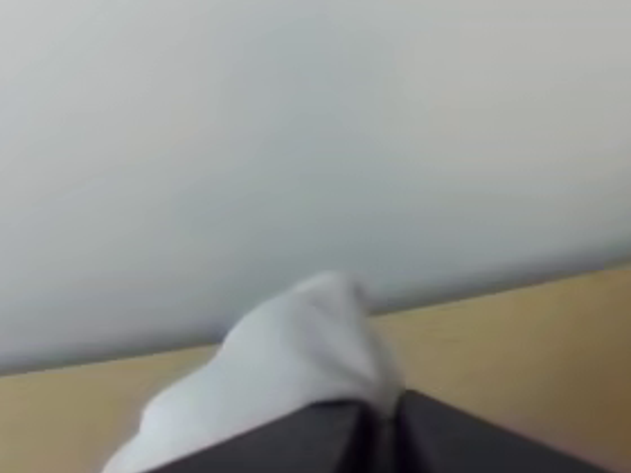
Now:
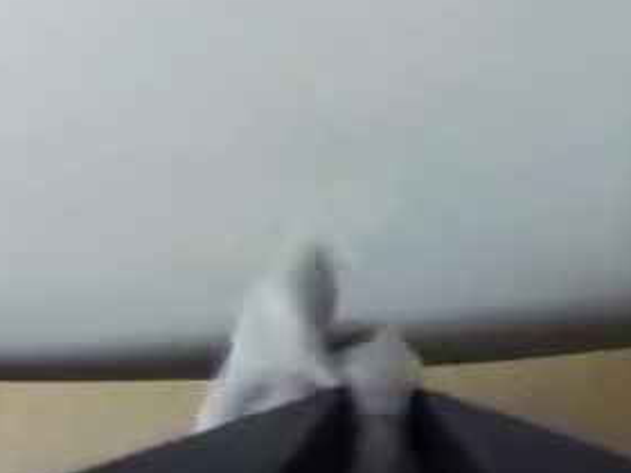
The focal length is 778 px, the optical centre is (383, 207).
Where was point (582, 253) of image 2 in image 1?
[120, 311]
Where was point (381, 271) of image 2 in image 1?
[11, 323]
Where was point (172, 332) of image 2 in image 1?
out of view
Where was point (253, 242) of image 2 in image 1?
out of view
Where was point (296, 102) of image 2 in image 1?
out of view
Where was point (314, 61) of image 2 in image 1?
out of view
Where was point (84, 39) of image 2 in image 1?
out of view
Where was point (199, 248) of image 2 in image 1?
out of view
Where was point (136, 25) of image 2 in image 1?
out of view
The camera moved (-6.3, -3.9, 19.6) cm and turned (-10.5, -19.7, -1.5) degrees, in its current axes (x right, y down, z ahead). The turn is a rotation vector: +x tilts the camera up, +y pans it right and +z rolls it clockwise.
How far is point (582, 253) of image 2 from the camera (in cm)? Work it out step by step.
Same point in image 1: (120, 311)
Lens distortion: too large to triangulate
Depth by eye ≈ 24.7 cm
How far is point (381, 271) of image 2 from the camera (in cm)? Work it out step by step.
Same point in image 1: (11, 323)
Lens distortion: too large to triangulate
Depth by eye ≈ 26.2 cm
